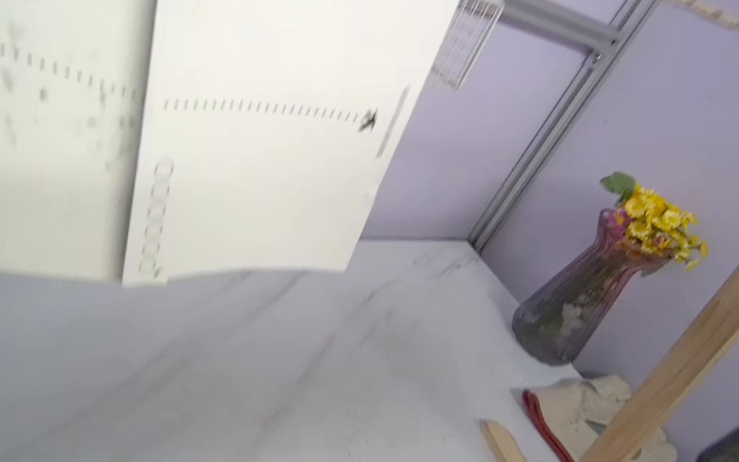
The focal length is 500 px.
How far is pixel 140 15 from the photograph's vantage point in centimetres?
12.6

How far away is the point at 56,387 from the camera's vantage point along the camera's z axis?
41.9cm

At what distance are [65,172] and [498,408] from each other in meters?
0.645

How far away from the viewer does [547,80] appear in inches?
32.95

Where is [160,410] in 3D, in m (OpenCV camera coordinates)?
(-0.201, 0.160, 0.455)

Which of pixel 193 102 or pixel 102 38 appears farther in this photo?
pixel 193 102

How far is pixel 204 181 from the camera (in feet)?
0.545

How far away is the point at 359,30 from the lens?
163 mm

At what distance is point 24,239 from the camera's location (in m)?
0.144

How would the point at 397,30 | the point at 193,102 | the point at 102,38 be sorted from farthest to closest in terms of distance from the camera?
the point at 397,30 → the point at 193,102 → the point at 102,38

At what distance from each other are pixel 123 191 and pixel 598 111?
0.852 meters

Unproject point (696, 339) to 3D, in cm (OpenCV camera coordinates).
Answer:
(26.1, 8.2, 45.8)

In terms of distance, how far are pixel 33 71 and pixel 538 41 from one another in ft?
2.499

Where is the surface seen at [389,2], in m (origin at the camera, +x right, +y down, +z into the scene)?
(0.005, -0.069, 0.162)

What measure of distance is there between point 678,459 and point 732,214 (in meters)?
0.326

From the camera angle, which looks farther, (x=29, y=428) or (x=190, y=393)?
(x=190, y=393)

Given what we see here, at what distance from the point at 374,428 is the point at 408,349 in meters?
0.142

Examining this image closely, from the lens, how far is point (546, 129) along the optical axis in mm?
904

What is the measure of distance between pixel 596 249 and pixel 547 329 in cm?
13.0

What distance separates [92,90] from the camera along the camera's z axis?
0.427 ft

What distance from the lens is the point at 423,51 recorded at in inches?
7.05

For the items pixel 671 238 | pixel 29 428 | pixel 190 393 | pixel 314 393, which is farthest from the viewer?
pixel 671 238

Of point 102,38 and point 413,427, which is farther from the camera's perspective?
point 413,427
